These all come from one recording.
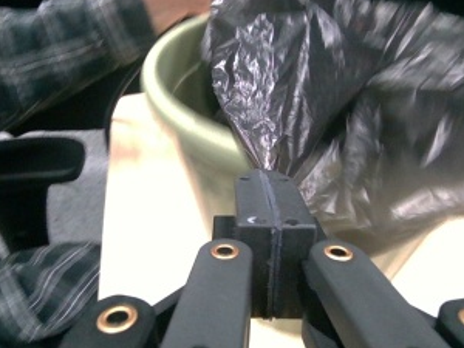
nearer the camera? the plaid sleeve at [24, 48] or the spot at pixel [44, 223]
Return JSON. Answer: {"answer": "plaid sleeve at [24, 48]"}
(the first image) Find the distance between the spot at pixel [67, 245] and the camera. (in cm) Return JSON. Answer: {"answer_cm": 41.2}
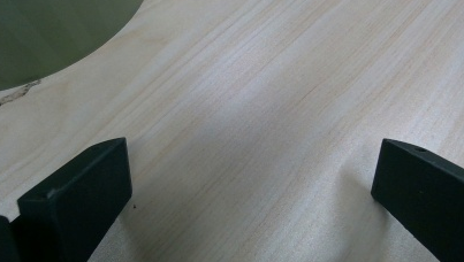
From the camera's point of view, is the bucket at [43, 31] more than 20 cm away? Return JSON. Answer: {"answer": false}
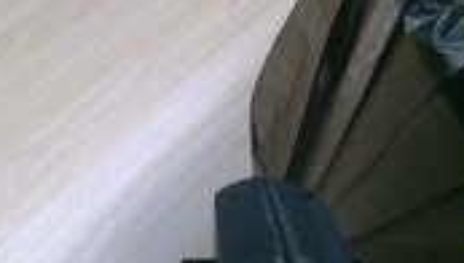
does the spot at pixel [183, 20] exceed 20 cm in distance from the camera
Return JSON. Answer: {"answer": true}
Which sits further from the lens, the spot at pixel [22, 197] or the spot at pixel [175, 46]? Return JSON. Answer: {"answer": "spot at pixel [175, 46]"}
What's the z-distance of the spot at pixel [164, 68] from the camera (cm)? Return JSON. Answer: {"answer_cm": 36.1}
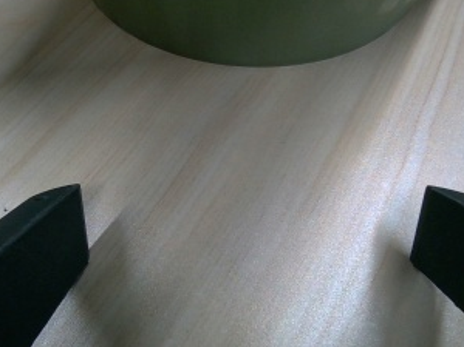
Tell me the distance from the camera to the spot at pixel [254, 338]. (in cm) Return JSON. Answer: {"answer_cm": 8.8}
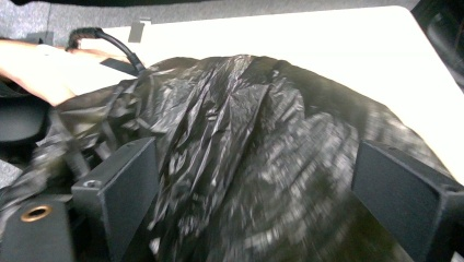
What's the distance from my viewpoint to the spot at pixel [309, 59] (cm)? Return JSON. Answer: {"answer_cm": 40.5}
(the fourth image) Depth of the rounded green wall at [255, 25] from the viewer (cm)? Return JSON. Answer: {"answer_cm": 11.1}
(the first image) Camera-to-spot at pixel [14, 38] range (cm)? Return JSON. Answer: {"answer_cm": 32.7}
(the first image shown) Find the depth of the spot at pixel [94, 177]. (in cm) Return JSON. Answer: {"answer_cm": 135.6}
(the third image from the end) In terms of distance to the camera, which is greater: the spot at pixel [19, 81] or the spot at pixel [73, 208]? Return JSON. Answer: {"answer": "spot at pixel [19, 81]"}
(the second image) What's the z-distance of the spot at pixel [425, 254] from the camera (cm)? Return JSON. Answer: {"answer_cm": 8.8}
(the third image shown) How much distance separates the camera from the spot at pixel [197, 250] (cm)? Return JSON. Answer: {"answer_cm": 28.4}
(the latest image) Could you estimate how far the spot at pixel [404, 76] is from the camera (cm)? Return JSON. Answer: {"answer_cm": 40.0}
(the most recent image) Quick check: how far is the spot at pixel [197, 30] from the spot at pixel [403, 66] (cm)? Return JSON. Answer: {"answer_cm": 36.5}
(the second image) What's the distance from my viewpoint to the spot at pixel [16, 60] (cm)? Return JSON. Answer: {"answer_cm": 10.5}
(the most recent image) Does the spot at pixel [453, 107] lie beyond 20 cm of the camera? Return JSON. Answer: {"answer": true}
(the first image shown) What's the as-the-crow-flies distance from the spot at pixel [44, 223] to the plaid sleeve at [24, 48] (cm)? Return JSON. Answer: {"answer_cm": 28.4}
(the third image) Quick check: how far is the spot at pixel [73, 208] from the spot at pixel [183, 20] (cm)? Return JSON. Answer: {"answer_cm": 15.9}
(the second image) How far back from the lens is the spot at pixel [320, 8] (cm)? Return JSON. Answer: {"answer_cm": 14.4}
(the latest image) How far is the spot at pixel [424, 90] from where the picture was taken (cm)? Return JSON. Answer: {"answer_cm": 39.0}
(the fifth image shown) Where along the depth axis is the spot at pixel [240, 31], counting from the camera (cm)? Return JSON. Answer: {"answer_cm": 42.3}
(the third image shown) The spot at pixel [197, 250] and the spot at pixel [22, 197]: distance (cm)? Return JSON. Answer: {"answer_cm": 9.3}
